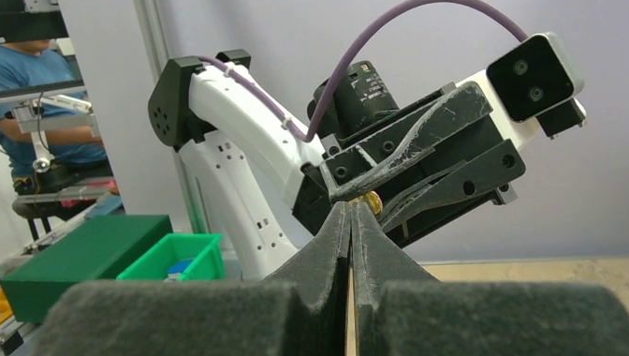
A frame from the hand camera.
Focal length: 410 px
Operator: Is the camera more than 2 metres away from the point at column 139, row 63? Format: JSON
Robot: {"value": false}
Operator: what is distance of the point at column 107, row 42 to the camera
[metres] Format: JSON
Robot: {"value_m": 0.883}
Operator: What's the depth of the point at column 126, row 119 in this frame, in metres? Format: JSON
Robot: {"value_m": 0.921}
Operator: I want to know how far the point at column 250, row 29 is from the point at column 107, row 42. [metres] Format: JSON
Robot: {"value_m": 0.365}
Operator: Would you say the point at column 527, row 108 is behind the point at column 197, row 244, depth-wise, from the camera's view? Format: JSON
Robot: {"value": false}
